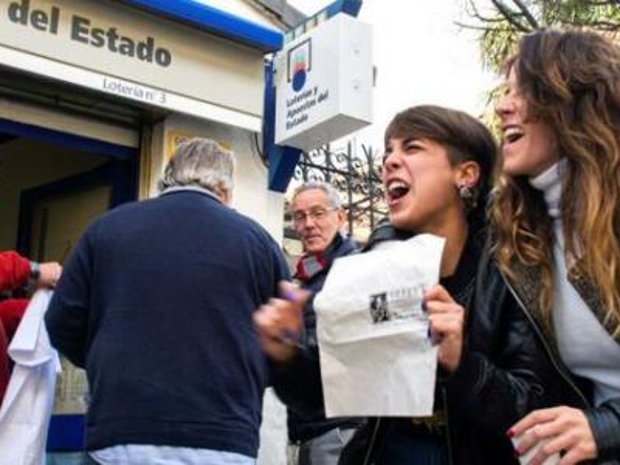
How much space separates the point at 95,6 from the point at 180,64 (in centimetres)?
62

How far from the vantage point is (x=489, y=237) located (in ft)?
6.37

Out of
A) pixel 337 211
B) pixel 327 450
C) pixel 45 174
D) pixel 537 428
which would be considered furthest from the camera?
pixel 45 174

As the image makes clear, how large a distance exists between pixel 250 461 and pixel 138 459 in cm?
40

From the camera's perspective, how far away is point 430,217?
2073mm

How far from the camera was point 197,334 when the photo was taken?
107 inches

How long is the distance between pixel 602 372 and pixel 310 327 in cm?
71

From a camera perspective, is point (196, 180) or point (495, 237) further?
point (196, 180)

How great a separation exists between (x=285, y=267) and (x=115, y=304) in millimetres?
689

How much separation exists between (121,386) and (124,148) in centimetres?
316

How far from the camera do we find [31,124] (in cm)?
511

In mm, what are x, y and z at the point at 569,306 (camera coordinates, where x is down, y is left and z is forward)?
(148, -522, 1636)

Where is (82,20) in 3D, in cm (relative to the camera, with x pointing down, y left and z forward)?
(-126, 135, 493)

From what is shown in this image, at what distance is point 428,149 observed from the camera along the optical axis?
211 cm

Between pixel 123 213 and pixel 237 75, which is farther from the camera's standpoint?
pixel 237 75

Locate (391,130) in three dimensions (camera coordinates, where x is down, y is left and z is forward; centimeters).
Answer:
(-27, -22, 218)

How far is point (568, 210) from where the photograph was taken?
1691mm

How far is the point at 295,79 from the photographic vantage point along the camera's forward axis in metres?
5.63

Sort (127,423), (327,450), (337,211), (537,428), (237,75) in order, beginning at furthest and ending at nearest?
(237,75) > (337,211) > (327,450) > (127,423) > (537,428)

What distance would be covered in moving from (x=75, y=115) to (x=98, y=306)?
9.14 feet

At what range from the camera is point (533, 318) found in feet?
5.44

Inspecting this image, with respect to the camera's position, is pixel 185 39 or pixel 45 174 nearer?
pixel 185 39

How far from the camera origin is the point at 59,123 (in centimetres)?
522
